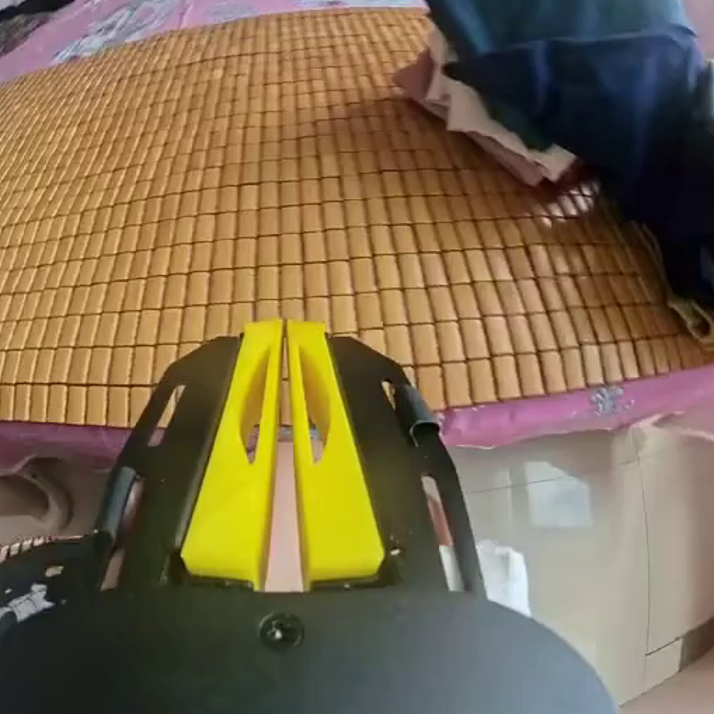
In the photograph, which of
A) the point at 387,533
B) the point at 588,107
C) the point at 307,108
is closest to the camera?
the point at 387,533

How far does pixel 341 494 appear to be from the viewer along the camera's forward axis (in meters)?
0.07

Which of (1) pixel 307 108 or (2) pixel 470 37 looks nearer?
(2) pixel 470 37

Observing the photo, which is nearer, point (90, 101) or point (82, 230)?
point (82, 230)

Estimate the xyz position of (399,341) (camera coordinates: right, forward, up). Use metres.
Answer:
(0.036, 0.336, 0.013)

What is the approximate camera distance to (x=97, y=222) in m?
0.37

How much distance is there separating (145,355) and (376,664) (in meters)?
0.34

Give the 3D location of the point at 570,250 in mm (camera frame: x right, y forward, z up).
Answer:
(230, 381, 107)

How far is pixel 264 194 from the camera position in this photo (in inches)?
15.51

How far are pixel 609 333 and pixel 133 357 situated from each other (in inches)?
17.79

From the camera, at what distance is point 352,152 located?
16.66 inches

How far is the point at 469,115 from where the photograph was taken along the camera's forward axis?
15.09 inches

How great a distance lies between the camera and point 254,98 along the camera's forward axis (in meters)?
0.47

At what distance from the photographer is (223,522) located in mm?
63

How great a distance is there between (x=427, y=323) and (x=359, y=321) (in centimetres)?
6.0

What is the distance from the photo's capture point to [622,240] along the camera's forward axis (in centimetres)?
39.2

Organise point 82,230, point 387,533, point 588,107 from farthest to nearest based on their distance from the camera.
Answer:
point 82,230 → point 588,107 → point 387,533

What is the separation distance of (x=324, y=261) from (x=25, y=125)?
2.152 feet

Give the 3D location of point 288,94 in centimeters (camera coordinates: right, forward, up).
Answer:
(-8.5, 47.3, 37.1)

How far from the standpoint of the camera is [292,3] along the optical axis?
62.4 centimetres

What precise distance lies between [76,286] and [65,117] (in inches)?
16.18

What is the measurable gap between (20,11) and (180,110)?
4.030 feet

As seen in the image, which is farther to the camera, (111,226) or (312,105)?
(312,105)
